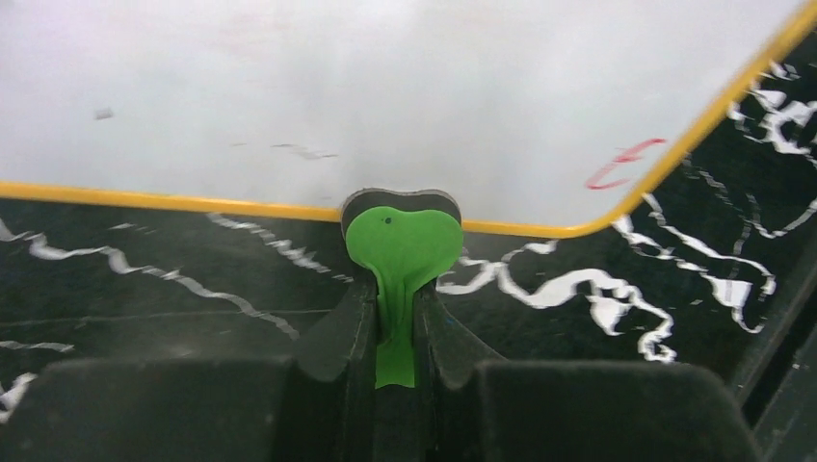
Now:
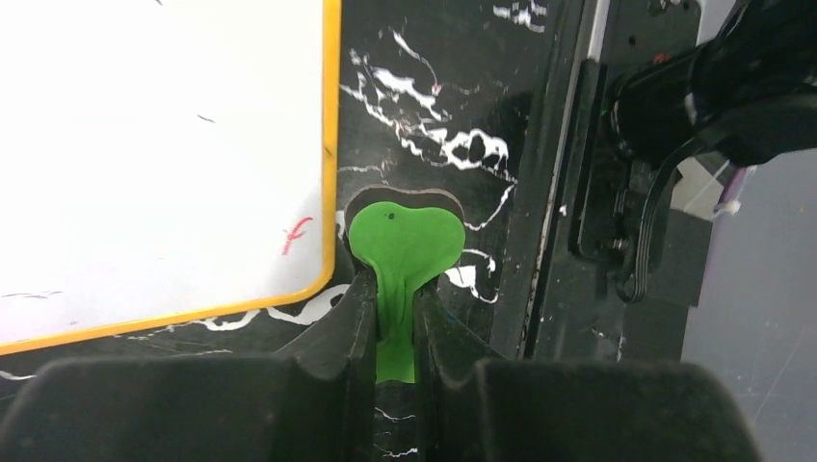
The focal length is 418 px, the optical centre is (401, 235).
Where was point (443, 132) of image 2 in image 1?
[776, 96]
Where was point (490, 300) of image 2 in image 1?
[751, 329]
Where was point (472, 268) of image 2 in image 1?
[745, 284]
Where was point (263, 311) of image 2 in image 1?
[497, 277]
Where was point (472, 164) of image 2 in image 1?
[797, 149]
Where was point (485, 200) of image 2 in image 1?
[792, 201]
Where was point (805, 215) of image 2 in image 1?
out of view
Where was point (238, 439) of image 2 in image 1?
on the gripper
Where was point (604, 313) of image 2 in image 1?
out of view
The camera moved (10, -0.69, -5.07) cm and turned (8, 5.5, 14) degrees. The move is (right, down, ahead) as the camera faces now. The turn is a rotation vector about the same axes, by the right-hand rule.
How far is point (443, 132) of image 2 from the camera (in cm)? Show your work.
Same point in image 1: (776, 96)
Lens distortion: small
Corrected for the turn = (776, 96) rotated by (-8, -5.5, -14) degrees = (663, 94)
Parallax in x = 663 - 443 = 220 px
Pixels from centre = 663 - 401 = 262 px
Depth = (focal length * move right - pixels from centre * move ahead) / parallax = (418 * 10 - 262 * (-5.07)) / 220 = (4180 - (-1328.34)) / 220 = 5508.34 / 220 = 25.0 cm
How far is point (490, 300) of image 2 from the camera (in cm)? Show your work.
Same point in image 1: (751, 329)
Lens distortion: small
Corrected for the turn = (751, 329) rotated by (-8, -5.5, -14) degrees = (714, 302)
Parallax in x = 714 - 490 = 224 px
Pixels from centre = 714 - 401 = 313 px
Depth = (focal length * move right - pixels from centre * move ahead) / parallax = (418 * 10 - 313 * (-5.07)) / 224 = (4180 - (-1586.91)) / 224 = 5766.91 / 224 = 25.7 cm
